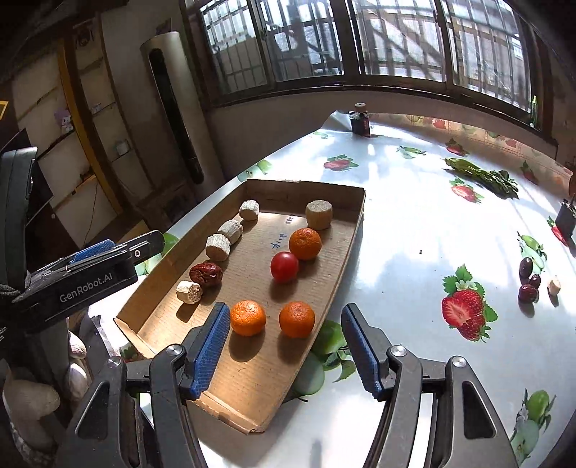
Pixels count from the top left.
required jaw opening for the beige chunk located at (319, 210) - 3 centimeters
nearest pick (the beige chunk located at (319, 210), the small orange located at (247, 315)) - the small orange
